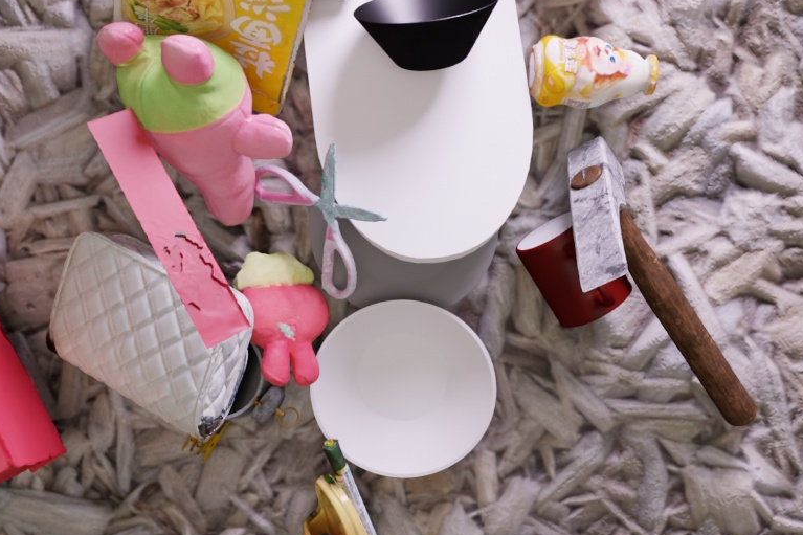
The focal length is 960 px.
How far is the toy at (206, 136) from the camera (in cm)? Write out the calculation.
Endpoints: (105, 25), (251, 213)
Physical span ≈ 20.7 cm
Span in pixels = √((251 − 105)² + (213 − 25)²) = 238 px
Distance from the camera = focal length × physical span ÷ span in pixels = 960 × 20.7 ÷ 238 = 83.5 cm
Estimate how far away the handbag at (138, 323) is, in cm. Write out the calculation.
Endpoints: (61, 273), (238, 386)
Physical span ≈ 19.1 cm
Span in pixels = √((238 − 61)² + (386 − 273)²) = 210 px
Distance from the camera = focal length × physical span ÷ span in pixels = 960 × 19.1 ÷ 210 = 87.3 cm
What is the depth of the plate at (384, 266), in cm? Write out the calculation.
Endpoints: (308, 240), (489, 266)
Physical span ≈ 17.3 cm
Span in pixels = √((489 − 308)² + (266 − 240)²) = 183 px
Distance from the camera = focal length × physical span ÷ span in pixels = 960 × 17.3 ÷ 183 = 90.8 cm
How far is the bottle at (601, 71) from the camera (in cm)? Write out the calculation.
Endpoints: (528, 71), (659, 74)
Physical span ≈ 11.6 cm
Span in pixels = √((659 − 528)² + (74 − 71)²) = 131 px
Distance from the camera = focal length × physical span ÷ span in pixels = 960 × 11.6 ÷ 131 = 85.0 cm
